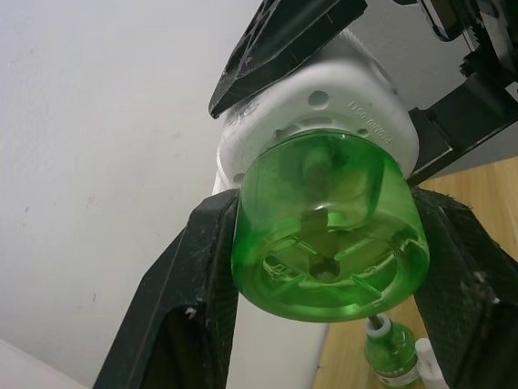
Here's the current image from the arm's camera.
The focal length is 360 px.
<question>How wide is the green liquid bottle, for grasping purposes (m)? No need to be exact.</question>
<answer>From the image, the width of the green liquid bottle is estimated at 0.04 m.</answer>
